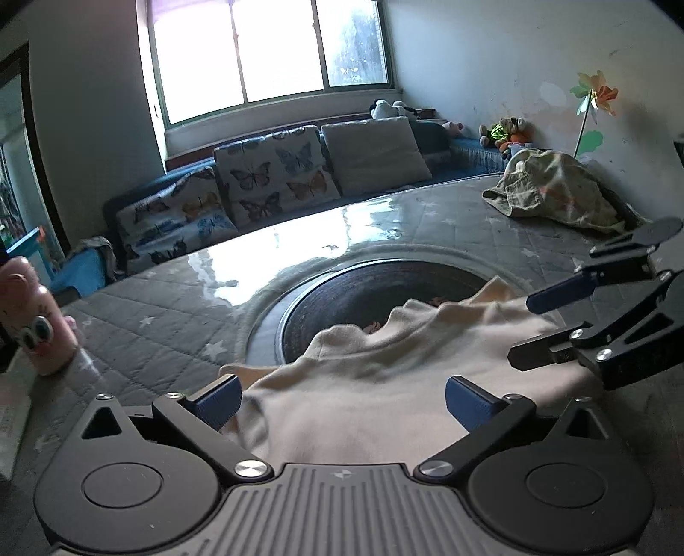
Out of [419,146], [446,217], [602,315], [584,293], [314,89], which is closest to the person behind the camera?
[584,293]

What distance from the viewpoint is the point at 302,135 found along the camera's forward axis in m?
1.599

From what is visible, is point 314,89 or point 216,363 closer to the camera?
point 216,363

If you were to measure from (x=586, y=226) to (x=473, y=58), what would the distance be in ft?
6.741

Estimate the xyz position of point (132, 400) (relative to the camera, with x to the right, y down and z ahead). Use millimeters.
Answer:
(-198, 92, 238)

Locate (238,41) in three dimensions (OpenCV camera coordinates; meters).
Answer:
(-0.864, -2.108, 1.829)

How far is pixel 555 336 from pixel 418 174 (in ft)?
6.244

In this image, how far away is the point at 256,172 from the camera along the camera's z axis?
5.118 ft

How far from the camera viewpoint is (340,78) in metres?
2.311

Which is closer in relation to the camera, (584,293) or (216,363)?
(584,293)

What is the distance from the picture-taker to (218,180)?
1534mm

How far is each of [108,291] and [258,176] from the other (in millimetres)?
1302

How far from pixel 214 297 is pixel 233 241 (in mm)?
176

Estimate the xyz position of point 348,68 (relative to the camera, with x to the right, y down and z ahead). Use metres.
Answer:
(0.029, -2.075, 2.292)

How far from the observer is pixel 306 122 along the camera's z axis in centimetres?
215.3

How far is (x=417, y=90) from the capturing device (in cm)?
226.6

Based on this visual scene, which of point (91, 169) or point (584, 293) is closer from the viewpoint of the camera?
point (584, 293)

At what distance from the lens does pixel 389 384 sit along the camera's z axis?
21.3cm

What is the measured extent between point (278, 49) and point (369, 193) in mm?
1636

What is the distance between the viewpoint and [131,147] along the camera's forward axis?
54.24 inches

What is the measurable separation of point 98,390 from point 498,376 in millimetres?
371

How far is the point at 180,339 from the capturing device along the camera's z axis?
0.309m

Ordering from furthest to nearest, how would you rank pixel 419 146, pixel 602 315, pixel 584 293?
1. pixel 419 146
2. pixel 602 315
3. pixel 584 293
